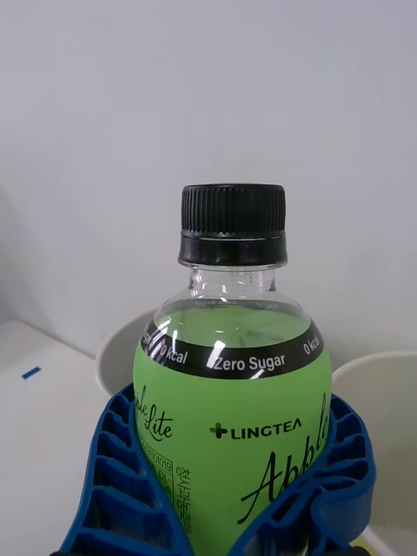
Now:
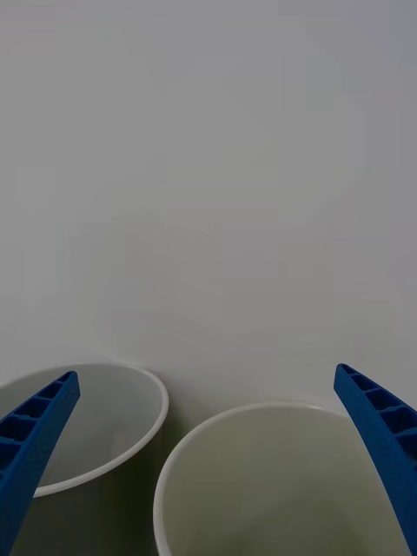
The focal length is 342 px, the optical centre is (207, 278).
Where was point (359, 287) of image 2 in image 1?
out of view
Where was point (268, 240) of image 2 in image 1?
out of view
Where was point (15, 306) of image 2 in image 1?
[140, 231]
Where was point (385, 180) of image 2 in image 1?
out of view
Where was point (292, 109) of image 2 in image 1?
out of view
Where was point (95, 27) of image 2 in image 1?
out of view
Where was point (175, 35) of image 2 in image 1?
out of view
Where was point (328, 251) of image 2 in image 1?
out of view
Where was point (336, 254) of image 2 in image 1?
out of view
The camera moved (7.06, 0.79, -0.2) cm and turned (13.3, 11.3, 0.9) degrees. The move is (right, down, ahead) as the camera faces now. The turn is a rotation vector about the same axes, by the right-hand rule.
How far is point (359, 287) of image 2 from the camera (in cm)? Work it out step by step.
In image 1: out of view, so can't triangulate
Depth by eye ≈ 28.0 cm
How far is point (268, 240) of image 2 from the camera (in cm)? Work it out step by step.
In image 1: out of view, so can't triangulate
Depth by eye ≈ 30.9 cm
